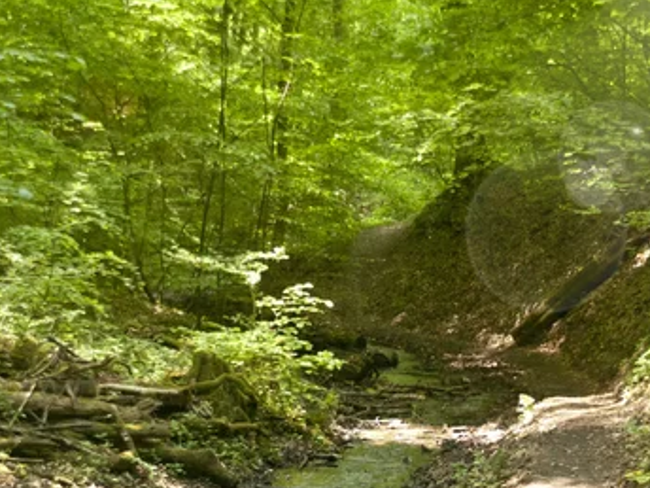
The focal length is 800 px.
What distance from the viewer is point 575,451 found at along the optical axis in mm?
9609

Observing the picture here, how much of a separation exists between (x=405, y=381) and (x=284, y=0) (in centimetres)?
912

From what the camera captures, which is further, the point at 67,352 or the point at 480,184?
the point at 480,184

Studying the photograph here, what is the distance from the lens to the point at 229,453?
11453 mm

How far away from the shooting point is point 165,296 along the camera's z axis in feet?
78.5

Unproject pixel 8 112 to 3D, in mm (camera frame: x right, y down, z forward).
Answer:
(-3186, -1316, 8671)

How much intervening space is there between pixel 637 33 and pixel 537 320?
686 centimetres

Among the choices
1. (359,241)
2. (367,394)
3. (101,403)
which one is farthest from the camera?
(359,241)

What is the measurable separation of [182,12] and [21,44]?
4.80 metres

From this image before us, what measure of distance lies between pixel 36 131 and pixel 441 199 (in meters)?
18.9

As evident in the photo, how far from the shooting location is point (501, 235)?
78.5 feet

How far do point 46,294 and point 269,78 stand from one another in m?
8.08

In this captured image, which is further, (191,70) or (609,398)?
(191,70)

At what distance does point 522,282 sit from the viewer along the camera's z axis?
21.5 m

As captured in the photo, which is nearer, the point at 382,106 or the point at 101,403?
the point at 101,403

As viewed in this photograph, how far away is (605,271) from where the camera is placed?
59.1ft

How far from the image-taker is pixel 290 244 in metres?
24.8

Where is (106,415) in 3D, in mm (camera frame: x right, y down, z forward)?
(-2831, 2245, 10730)

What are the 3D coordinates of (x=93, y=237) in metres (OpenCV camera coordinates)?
(-4.88, -0.11, 17.76)

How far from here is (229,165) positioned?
606 inches

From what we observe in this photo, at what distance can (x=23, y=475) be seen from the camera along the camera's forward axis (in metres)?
8.87

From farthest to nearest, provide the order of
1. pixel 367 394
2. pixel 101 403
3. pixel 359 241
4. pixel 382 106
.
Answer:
pixel 359 241 → pixel 382 106 → pixel 367 394 → pixel 101 403

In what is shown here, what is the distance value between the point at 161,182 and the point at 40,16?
354 cm
